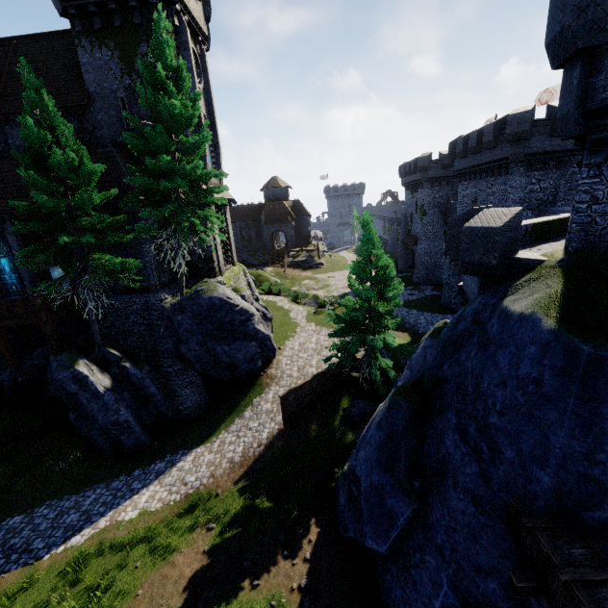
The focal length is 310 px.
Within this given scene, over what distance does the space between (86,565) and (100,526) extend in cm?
185

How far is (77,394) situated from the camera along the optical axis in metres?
16.3

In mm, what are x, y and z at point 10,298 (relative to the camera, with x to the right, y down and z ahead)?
(-19344, -349, 20299)

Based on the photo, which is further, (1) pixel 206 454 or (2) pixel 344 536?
(1) pixel 206 454

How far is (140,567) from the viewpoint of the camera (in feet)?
39.2

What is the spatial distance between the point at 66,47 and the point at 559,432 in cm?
3205

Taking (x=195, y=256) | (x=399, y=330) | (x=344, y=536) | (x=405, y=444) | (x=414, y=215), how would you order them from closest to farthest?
(x=405, y=444), (x=344, y=536), (x=195, y=256), (x=399, y=330), (x=414, y=215)

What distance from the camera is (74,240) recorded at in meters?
14.9

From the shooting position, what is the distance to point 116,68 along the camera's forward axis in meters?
18.8

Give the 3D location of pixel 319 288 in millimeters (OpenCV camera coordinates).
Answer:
(2320, -2349, 45487)

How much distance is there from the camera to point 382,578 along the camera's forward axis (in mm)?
10327

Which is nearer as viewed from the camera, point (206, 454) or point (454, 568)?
point (454, 568)

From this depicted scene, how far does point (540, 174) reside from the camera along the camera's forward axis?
22831 mm

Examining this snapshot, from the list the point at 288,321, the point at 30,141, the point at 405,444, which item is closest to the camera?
the point at 405,444

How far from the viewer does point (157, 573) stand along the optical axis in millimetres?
11672

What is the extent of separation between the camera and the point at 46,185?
14.1 metres

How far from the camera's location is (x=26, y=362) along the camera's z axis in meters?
19.6

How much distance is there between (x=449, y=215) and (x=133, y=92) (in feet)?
123

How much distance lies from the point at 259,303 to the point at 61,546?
1659 cm

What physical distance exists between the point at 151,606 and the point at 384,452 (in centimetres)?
965

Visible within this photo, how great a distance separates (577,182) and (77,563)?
41.5 metres

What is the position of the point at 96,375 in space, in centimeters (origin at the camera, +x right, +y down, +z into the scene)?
(-1132, 391, 1684)

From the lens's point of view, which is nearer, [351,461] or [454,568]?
[454,568]
